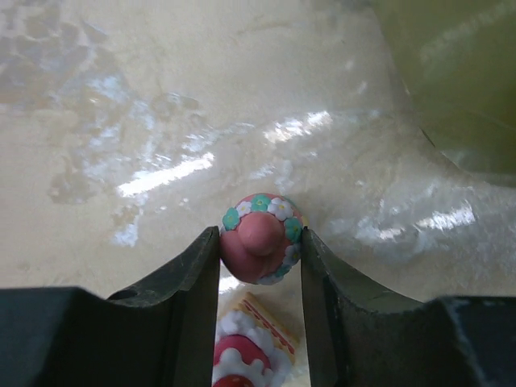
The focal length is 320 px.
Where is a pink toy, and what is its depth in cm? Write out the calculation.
Pixel: (260, 238)
Endpoints: (252, 283), (270, 194)
Apparent size = √((270 - 252)² + (283 - 194)²) = 91 px
Real size ≈ 4.1 cm
Depth = focal length · real size / apparent size = 320 · 4.1 / 91 = 14.4 cm
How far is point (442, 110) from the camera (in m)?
0.13
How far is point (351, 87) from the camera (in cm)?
18.8
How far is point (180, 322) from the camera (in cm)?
6.7
